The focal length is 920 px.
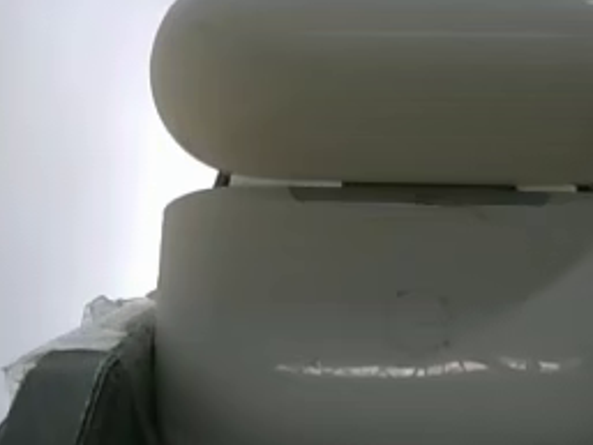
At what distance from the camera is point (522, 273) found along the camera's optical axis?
8.9 cm

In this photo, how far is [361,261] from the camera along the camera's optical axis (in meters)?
0.091

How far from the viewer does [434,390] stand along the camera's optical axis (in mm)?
86

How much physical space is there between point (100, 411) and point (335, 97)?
0.116ft

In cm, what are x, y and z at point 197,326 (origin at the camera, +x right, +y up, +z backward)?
(-1.0, -1.1, -9.2)

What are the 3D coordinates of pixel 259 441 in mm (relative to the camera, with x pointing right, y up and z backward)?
(-4, -21, -88)

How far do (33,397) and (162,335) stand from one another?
1.9 cm

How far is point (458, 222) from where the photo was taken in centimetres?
9.1

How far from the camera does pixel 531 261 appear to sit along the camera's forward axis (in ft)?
0.292

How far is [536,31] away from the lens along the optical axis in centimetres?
8.2

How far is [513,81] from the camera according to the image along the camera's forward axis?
0.083m

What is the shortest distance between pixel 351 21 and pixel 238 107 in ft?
0.043

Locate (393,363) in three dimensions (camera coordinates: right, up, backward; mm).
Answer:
(9, -14, -87)

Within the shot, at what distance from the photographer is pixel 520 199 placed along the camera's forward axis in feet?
0.298

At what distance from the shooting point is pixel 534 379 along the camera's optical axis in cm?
8.5
